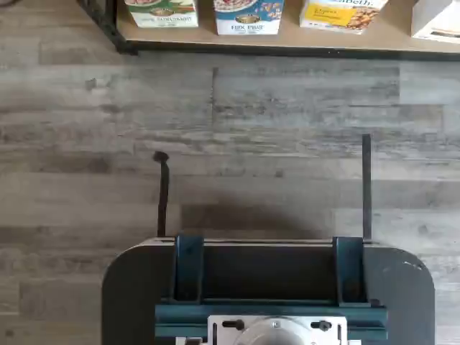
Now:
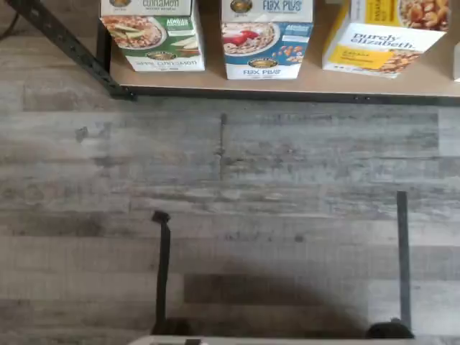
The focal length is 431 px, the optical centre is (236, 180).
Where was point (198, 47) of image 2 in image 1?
[192, 4]
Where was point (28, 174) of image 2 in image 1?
[45, 119]
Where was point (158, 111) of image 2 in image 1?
[158, 65]
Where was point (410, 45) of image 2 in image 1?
[368, 2]
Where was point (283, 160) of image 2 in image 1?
[266, 108]
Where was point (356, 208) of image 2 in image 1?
[327, 149]
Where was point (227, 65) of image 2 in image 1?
[217, 20]
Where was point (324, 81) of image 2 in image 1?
[301, 37]
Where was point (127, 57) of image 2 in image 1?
[132, 13]
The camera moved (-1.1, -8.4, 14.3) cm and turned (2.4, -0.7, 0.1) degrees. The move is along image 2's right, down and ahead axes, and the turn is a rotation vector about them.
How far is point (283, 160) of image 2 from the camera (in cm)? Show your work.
In image 1: (266, 108)
Lens distortion: small
With the camera's turn undone = (266, 108) rotated by (-2.4, 0.7, -0.1) degrees = (271, 126)
Shift in y = 126 − 160 = -34 px
Pixels from centre = 126 − 180 = -54 px
Depth = (focal length × move down − pixels from centre × move ahead) ÷ shift = (431 × (-8.4) − (-54) × 14.3) ÷ (-34) = (-3620.4 − (-772.2)) ÷ (-34) = -2848.2 ÷ (-34) = 83.8 cm
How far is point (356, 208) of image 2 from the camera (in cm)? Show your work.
In image 1: (327, 149)
Lens distortion: small
With the camera's turn undone = (327, 149) rotated by (-2.4, 0.7, -0.1) degrees = (332, 167)
Shift in y = 167 − 208 = -41 px
Pixels from centre = 167 − 180 = -13 px
Depth = (focal length × move down − pixels from centre × move ahead) ÷ shift = (431 × (-8.4) − (-13) × 14.3) ÷ (-41) = (-3620.4 − (-185.9)) ÷ (-41) = -3434.5 ÷ (-41) = 83.8 cm
